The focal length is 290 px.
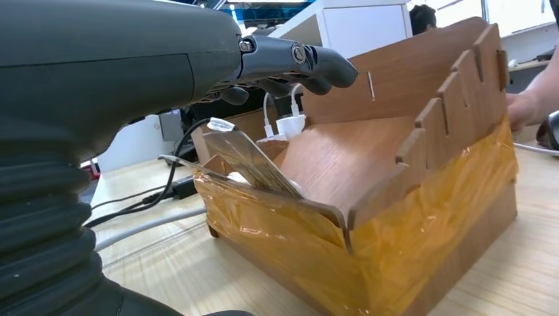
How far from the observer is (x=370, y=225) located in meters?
0.110

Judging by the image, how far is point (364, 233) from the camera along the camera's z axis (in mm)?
109

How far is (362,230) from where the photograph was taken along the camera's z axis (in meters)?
0.108
